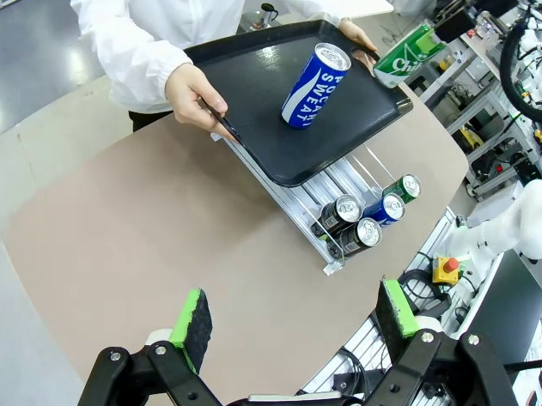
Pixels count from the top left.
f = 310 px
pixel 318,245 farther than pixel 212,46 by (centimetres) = 11.3
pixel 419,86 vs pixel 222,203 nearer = pixel 222,203
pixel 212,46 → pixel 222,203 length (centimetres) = 29.5
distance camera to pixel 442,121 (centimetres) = 248.2
